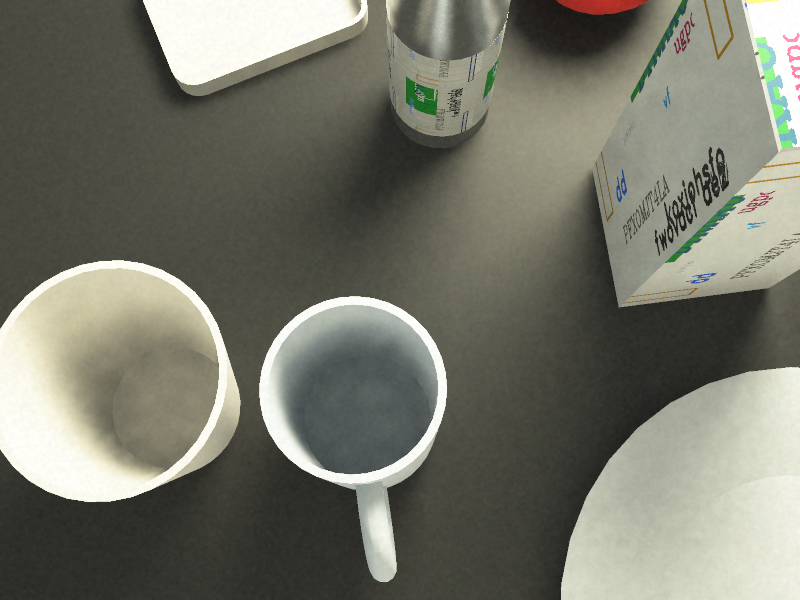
A string stretched from point (238, 356) to the cup at pixel (113, 383) would measure 2.3 inches.
Seen from the camera, the mug at pixel (356, 404) lies at a depth of 16.5 inches.
Depth comparison of the cup at pixel (113, 383) and point (212, 323): the farther is the cup at pixel (113, 383).
Point (688, 523) is at a depth of 16.0 inches.
The distance from the camera to point (495, 66) is 15.7 inches.
